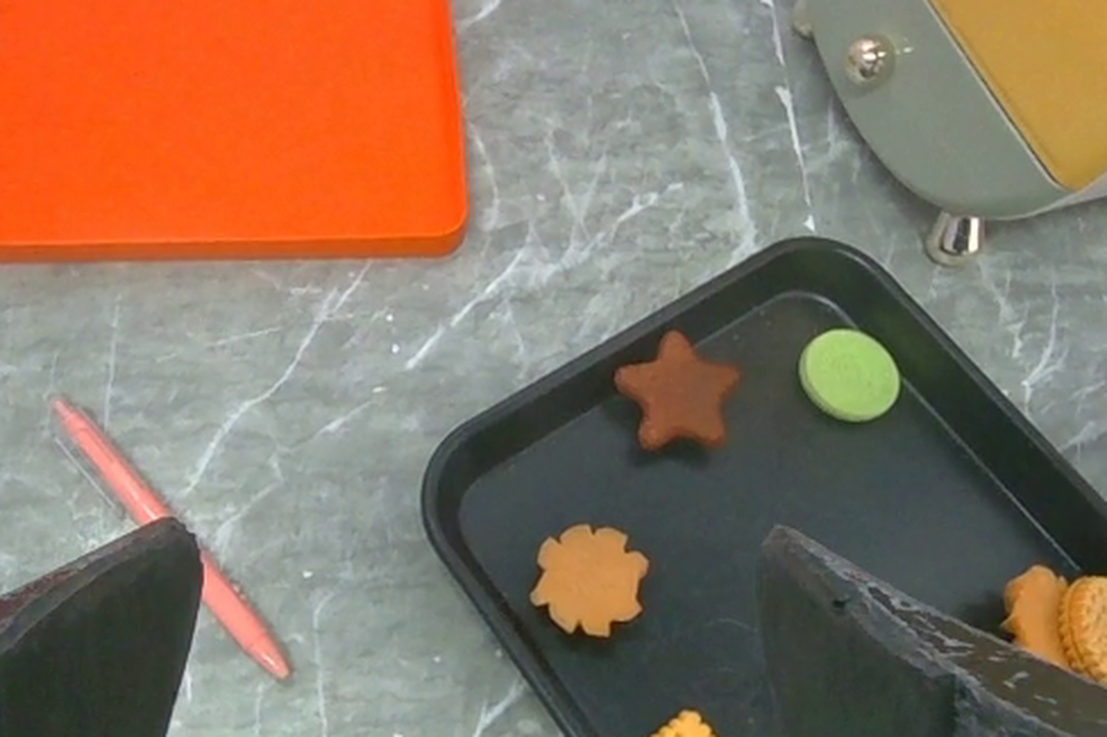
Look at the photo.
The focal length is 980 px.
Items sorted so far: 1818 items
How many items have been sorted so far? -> 1818 items
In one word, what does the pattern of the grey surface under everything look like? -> Marble
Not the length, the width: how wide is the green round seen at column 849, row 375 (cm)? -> 4.4 centimeters
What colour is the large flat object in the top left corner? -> It is bright orange.
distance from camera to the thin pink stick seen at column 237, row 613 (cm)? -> The thin pink stick seen at column 237, row 613 sits about 35.7 centimeters away.
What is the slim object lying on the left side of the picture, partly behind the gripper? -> A pen
